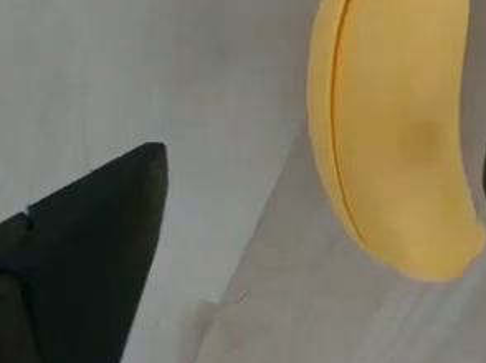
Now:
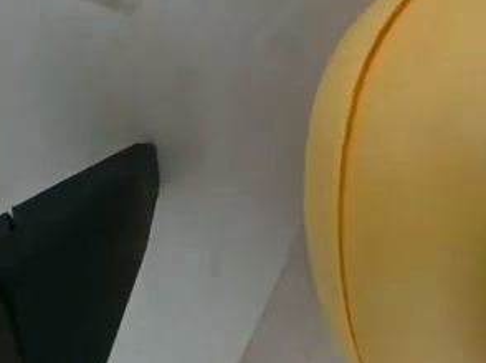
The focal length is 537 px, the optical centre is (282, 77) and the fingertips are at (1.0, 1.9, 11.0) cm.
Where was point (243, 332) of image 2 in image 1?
[249, 224]
